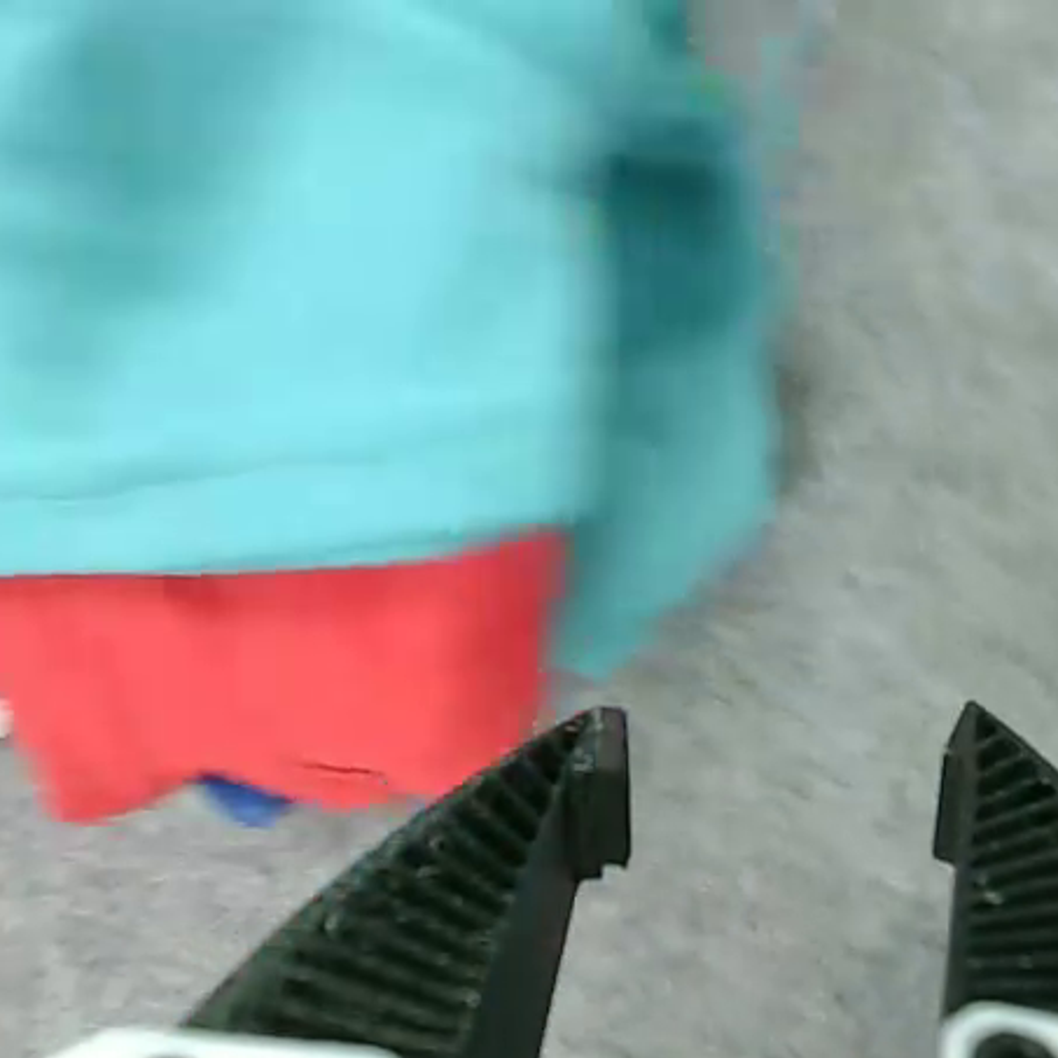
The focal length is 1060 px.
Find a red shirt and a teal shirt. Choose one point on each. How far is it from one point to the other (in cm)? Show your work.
Red shirt: pixel (267, 664), depth ≈ 15.6 cm
Teal shirt: pixel (290, 258), depth ≈ 12.5 cm
Difference across the image ≈ 5.3 cm
Depth difference = 15.6 - 12.5 = 3.1 cm
Distance = sqrt(difference across the image^2 + depth difference^2) = sqrt(5.3^2 + 3.1^2) = 6.1 cm
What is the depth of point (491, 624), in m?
0.163
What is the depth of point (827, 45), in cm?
22.3
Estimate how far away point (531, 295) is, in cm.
12.6
